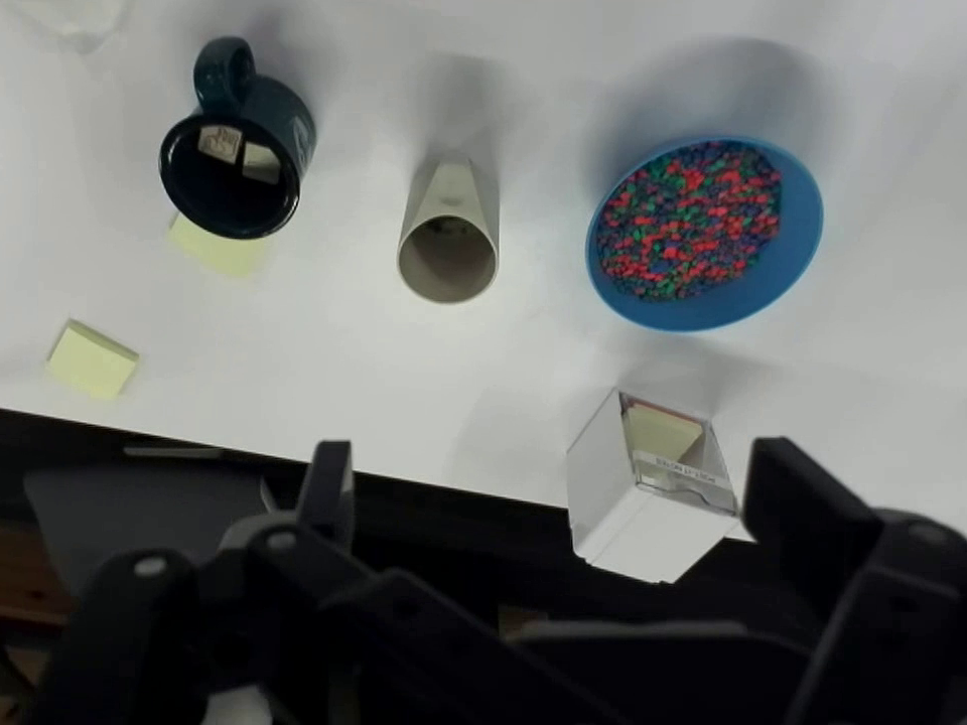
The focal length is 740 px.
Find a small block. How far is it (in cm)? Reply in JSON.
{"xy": [93, 364], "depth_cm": 81.1}
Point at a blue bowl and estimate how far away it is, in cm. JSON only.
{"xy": [737, 298], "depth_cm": 61.5}
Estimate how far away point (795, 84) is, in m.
0.55
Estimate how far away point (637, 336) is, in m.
0.71
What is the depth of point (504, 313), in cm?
71.4
